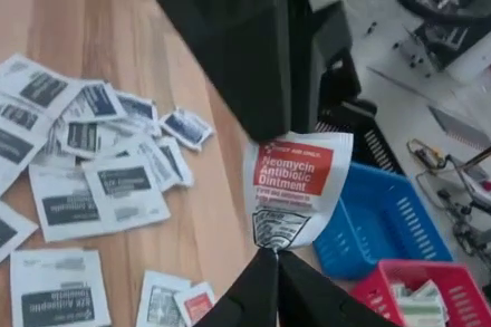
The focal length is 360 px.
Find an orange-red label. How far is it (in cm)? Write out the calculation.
Position in the image: (291, 163)
Endpoints: (258, 160), (329, 173)
Size in the image = √((329 - 258)² + (173 - 160)²) = 72 px
True size ≈ 2.2 cm
Distance from the camera = focal length · true size / size in the image = 360 · 2.2 / 72 = 11.0 cm
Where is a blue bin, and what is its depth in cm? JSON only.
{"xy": [381, 228], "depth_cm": 43.4}
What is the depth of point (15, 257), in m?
0.206
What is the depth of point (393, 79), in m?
3.904
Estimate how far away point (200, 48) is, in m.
0.096
